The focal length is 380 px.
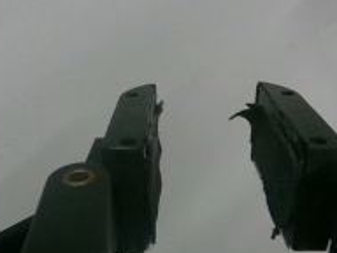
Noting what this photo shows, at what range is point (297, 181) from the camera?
0.08 meters

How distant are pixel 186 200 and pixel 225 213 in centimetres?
1.9

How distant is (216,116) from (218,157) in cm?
2.1

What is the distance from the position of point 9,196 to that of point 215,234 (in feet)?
0.32

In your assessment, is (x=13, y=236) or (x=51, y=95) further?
(x=51, y=95)

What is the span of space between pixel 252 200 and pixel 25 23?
0.492 ft

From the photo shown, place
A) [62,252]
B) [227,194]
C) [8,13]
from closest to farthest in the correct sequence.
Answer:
[62,252] → [227,194] → [8,13]

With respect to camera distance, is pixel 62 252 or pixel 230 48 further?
pixel 230 48

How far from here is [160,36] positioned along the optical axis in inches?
8.18

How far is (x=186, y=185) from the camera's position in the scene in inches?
7.31

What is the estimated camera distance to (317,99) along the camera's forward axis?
20.4cm

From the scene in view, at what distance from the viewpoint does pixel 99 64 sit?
201 mm

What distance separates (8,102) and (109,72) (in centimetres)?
5.3

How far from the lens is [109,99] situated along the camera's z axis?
7.70 inches

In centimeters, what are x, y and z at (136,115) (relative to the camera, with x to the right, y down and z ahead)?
(-0.8, -0.3, 9.3)

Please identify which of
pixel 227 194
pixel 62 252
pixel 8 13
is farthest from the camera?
pixel 8 13

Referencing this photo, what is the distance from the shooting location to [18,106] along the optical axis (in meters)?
0.19

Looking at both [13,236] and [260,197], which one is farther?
[260,197]

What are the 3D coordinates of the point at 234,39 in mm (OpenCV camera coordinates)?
(37, -48, 210)

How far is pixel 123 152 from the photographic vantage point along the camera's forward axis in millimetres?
79

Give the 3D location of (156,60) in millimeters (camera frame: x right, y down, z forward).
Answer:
(-6, -35, 204)

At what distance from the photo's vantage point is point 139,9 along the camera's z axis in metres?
0.21

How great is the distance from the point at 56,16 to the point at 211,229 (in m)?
0.14
